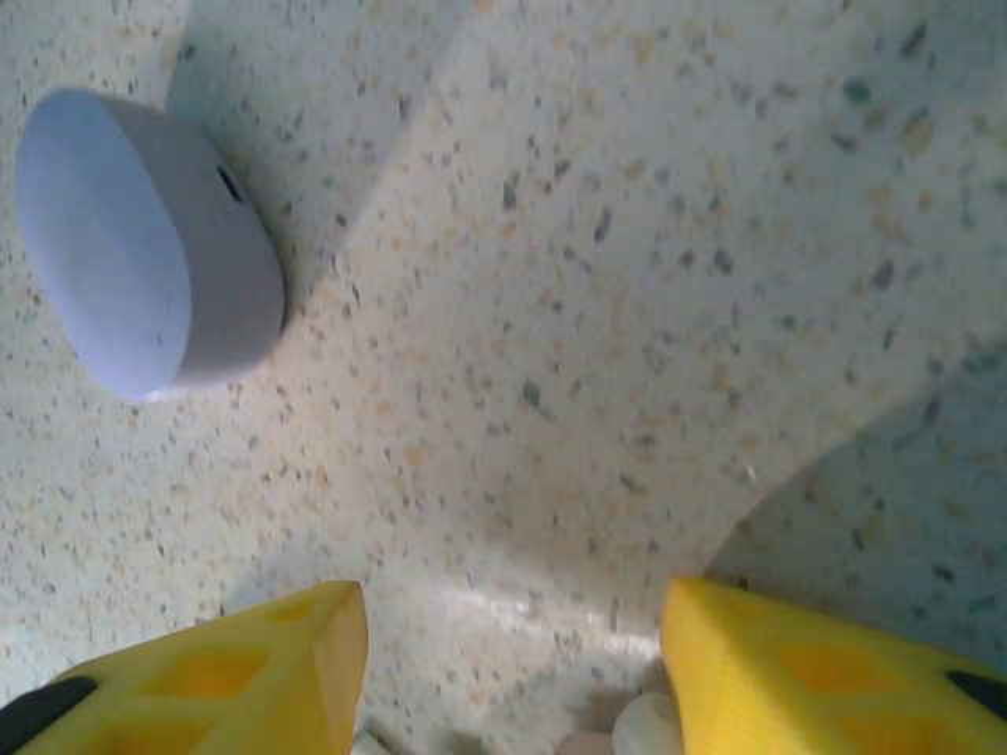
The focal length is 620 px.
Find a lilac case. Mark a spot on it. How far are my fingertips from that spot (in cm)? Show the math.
Where the fingertips would meet: pixel (514, 612), depth: about 9.3 cm
Lilac case: pixel (147, 243), depth: about 10.0 cm
Ahead = object depth - fingertip depth = 10.0 - 9.3 = 0.7 cm
Right of the fingertips: about -6.0 cm
Down from the fingertips: about -5.8 cm
Total distance = sqrt(ahead^2 + right^2 + down^2) = sqrt(0.7^2 + (-6.0)^2 + (-5.8)^2) = 8.4 cm
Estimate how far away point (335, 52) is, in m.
0.108
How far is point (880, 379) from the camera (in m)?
0.076
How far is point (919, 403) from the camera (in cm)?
7.5
